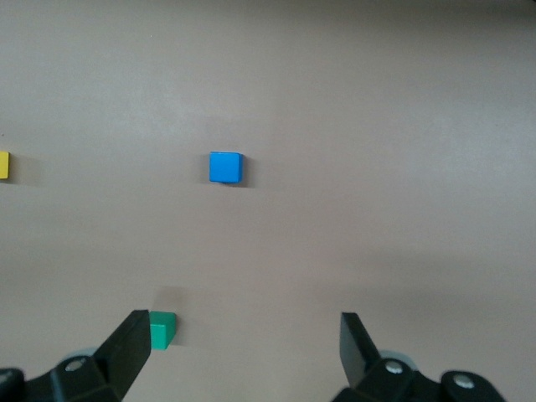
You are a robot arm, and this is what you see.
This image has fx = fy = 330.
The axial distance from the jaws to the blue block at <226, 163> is 0.396 m.
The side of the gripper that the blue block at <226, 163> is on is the left.
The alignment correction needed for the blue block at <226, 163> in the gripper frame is 0.059 m left and 0.080 m up.
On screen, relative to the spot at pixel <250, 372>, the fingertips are higher.
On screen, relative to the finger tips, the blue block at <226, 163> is higher.
